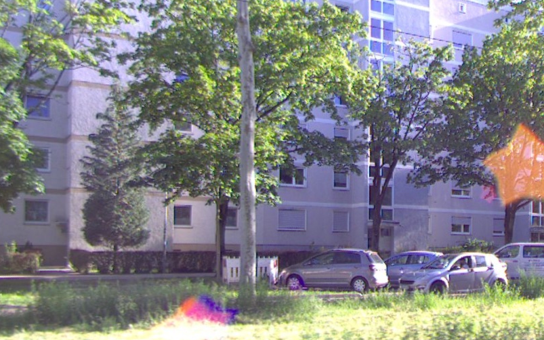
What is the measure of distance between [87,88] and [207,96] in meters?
16.9

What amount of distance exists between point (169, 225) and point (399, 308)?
28.0 m

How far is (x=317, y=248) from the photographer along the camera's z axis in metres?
37.0

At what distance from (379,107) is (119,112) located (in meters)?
13.2

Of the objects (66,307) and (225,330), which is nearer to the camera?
(225,330)

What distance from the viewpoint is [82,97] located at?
38.5m

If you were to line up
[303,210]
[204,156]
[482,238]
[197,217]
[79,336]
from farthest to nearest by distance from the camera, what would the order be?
[482,238] > [303,210] > [197,217] > [204,156] > [79,336]

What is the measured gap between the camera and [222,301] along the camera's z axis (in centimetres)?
1234

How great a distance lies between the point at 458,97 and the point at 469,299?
21.3 metres

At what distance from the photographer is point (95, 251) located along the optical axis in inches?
1308

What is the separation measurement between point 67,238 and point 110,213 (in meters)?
4.44

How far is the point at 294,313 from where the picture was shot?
40.7 feet

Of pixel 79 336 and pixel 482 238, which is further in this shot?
pixel 482 238

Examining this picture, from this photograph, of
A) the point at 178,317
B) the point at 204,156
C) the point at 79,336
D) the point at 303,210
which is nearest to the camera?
the point at 79,336

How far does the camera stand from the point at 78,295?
1195 cm

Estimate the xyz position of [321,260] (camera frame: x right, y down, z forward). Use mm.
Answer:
(1841, 3230, 24657)

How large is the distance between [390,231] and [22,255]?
23.2 m

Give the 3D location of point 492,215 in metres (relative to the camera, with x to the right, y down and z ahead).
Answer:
(17.44, 3.42, 51.02)

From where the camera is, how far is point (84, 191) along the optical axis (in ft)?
125

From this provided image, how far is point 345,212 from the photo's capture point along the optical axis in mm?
45892

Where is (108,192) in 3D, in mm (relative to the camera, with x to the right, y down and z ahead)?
(-7781, 1131, 34472)

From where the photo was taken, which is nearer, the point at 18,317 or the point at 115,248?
the point at 18,317

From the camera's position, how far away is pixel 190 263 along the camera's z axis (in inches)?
1370
